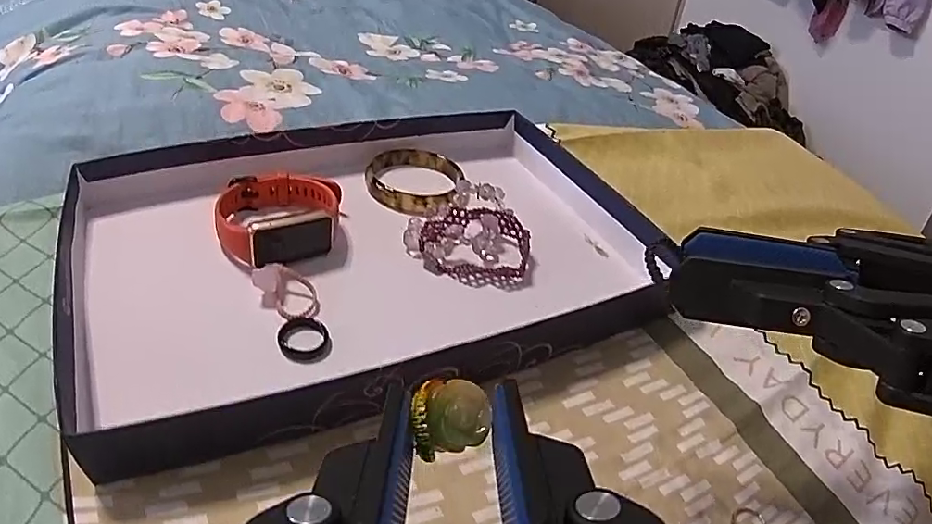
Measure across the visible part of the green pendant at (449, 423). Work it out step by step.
Actual size ~ 1.7 cm
Endpoints: (447, 378), (451, 453)
Size in pixels = sqrt((451 - 447)**2 + (453 - 378)**2) = 75 px
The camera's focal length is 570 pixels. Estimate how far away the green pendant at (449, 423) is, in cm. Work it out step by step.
Distance from the camera = focal length * actual size / size in pixels = 570 * 1.7 / 75 = 12.9 cm
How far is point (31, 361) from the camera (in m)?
0.201
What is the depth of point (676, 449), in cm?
22.7
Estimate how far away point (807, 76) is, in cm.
150.4
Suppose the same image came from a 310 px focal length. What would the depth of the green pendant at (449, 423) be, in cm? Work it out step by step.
Distance from the camera = focal length * actual size / size in pixels = 310 * 1.7 / 75 = 7.0 cm
